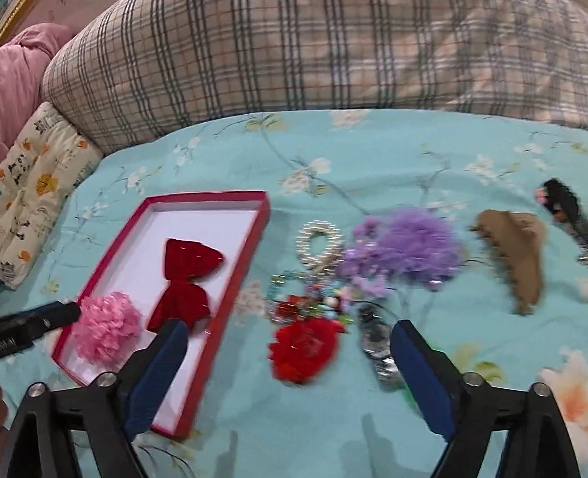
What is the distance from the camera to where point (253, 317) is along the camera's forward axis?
0.268 m

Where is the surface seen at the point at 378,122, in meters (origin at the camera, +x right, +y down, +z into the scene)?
(0.135, -0.187, 0.408)

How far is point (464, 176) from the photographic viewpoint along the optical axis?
0.977 ft

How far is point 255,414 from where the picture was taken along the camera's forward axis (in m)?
0.195

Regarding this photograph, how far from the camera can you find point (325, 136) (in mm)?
411

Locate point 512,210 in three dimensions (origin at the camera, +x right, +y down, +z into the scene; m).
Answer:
(0.256, -0.035, 0.253)

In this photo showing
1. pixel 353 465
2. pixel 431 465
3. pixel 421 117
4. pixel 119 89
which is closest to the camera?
pixel 431 465

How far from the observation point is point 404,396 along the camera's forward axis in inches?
7.03

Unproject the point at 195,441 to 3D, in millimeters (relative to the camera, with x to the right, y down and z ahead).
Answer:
(-81, 169, 178)

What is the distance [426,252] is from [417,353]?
0.170 meters

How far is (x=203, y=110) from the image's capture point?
48.8 centimetres

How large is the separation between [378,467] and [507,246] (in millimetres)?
213

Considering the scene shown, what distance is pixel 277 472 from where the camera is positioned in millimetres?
152

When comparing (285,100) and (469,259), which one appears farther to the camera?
(285,100)

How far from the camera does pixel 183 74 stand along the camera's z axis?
0.431m

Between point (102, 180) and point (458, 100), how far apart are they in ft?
2.409

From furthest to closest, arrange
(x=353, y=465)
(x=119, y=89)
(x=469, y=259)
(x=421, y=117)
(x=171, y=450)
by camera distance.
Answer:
(x=119, y=89) → (x=421, y=117) → (x=469, y=259) → (x=171, y=450) → (x=353, y=465)

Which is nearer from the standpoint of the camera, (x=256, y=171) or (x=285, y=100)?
(x=256, y=171)

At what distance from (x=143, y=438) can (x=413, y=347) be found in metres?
0.241

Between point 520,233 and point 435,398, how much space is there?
0.662ft

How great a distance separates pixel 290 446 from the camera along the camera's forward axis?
16.8 centimetres

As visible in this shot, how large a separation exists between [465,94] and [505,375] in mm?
464

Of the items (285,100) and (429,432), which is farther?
(285,100)
